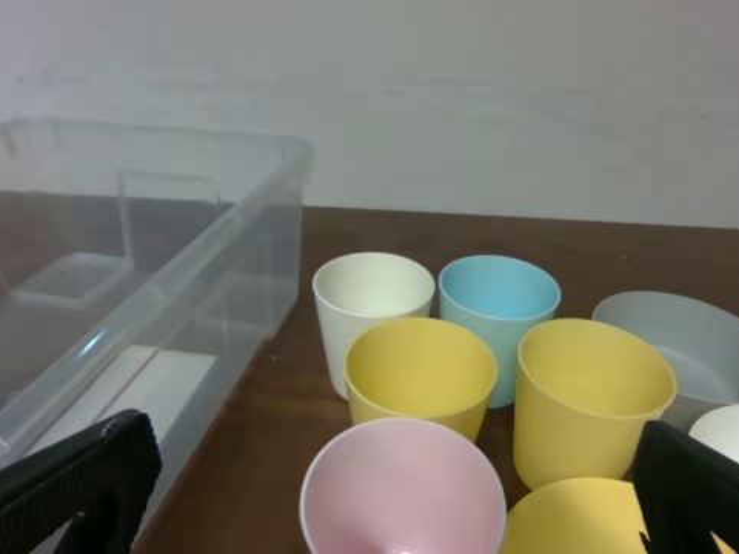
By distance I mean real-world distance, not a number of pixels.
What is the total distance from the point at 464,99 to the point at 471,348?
14.10 inches

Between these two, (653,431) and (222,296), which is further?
(222,296)

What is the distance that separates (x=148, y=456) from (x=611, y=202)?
59.7cm

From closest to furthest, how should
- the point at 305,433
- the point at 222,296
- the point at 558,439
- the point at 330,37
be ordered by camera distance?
the point at 558,439 → the point at 222,296 → the point at 305,433 → the point at 330,37

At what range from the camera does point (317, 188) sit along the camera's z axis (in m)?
0.610

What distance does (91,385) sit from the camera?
0.172 meters

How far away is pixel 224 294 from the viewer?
0.283 m

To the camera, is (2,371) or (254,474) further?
(2,371)

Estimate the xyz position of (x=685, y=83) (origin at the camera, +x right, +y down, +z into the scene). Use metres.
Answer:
(0.331, -0.202, 0.504)

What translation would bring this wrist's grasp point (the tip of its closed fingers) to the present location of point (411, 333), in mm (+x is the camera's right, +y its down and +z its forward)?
(21, -3, 184)

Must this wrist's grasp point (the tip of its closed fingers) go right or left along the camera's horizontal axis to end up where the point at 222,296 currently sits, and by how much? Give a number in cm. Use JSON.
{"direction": "left", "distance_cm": 8.5}

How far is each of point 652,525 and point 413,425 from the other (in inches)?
5.30

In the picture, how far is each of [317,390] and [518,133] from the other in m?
0.371

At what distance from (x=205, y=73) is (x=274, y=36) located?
0.090m

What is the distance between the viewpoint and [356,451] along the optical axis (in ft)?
0.698

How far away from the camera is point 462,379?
0.906ft

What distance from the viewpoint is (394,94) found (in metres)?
0.542

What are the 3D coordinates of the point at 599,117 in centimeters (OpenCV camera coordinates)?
(25.1, -17.3, 53.1)

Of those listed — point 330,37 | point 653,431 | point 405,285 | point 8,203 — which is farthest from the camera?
point 330,37

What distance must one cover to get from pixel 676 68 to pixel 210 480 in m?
0.565

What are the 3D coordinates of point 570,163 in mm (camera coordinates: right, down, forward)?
(230, -129, 560)

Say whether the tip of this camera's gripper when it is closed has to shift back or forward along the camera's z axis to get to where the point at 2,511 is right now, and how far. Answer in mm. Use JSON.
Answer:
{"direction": "back", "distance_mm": 32}

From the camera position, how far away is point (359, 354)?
0.264 m

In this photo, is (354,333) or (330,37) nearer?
(354,333)

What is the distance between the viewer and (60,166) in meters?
0.438

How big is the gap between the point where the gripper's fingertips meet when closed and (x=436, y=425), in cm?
12.2

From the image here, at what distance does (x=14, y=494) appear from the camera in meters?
0.066
